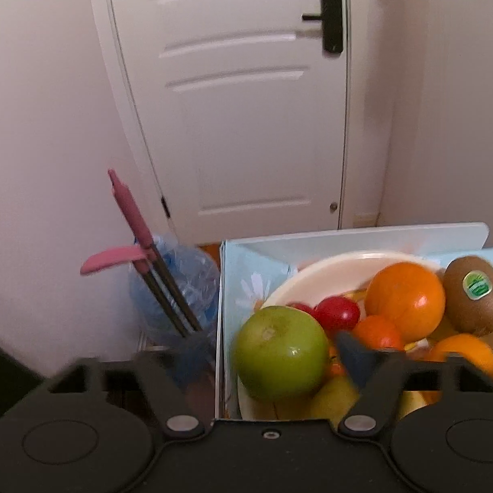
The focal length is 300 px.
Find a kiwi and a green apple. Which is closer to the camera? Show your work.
Kiwi: at (476, 295), depth ≈ 16.8 cm
Green apple: at (280, 348), depth ≈ 14.4 cm
Depths: 14.4 < 16.8
Answer: green apple
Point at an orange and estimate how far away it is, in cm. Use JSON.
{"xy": [406, 293], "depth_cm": 18.8}
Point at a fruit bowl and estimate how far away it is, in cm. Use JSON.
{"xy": [348, 271], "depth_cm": 23.9}
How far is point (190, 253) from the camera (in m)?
0.84
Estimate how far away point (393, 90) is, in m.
0.90
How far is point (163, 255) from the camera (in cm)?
75.7
